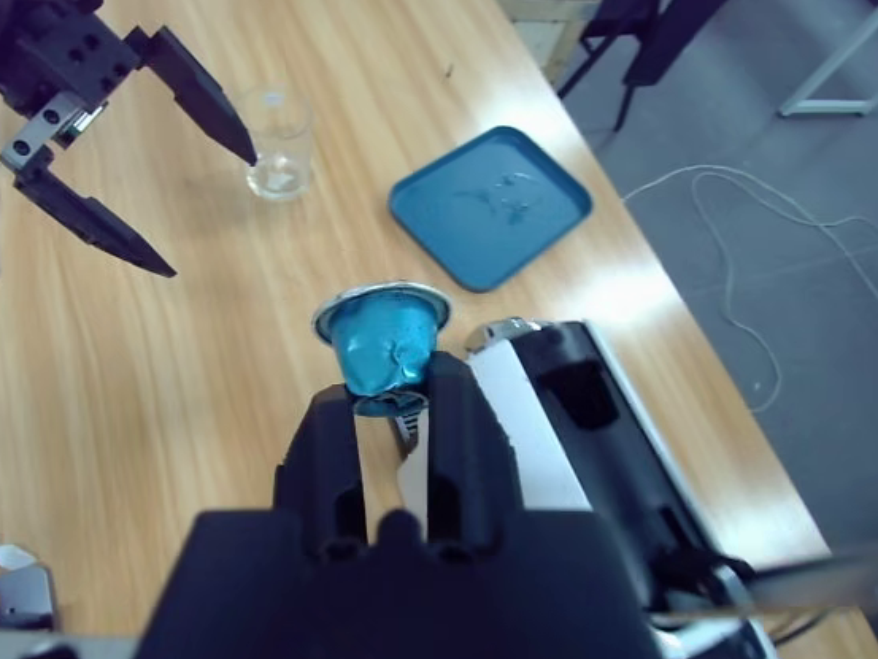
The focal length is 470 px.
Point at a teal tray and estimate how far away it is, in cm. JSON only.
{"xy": [492, 205], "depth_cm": 57.1}
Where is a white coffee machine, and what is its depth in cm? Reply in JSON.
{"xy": [589, 416], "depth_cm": 23.2}
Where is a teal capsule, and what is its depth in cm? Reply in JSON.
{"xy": [383, 337], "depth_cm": 11.5}
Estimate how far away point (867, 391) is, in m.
1.671
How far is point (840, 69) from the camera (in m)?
2.497
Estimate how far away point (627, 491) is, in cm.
21.7
